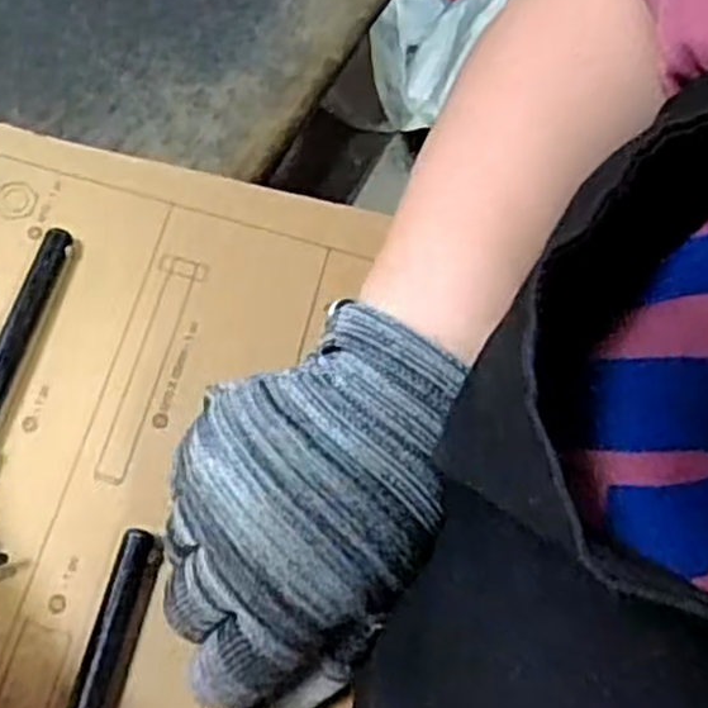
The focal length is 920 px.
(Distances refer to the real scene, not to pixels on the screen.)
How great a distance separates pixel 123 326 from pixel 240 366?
0.048 m

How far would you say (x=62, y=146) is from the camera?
0.373m

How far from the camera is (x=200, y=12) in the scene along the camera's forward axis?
0.429m

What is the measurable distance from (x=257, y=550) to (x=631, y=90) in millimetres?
186

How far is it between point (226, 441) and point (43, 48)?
0.238 meters

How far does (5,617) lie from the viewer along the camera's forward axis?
12.37 inches

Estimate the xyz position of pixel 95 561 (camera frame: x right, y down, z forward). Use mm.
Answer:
(-91, 71, 325)

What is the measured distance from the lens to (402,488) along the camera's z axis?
0.276 metres

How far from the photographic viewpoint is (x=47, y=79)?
401 mm

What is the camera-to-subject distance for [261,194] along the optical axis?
378 millimetres

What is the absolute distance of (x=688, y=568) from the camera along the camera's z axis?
199mm

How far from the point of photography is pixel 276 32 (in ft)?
1.404

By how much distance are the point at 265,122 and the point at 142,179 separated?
68 millimetres

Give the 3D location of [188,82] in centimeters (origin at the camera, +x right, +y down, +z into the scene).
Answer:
(-7.8, -12.7, 41.0)

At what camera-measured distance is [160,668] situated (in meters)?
0.318

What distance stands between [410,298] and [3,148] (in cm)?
19.5

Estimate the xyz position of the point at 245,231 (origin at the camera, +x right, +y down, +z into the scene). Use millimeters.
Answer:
(-45, -51, 372)
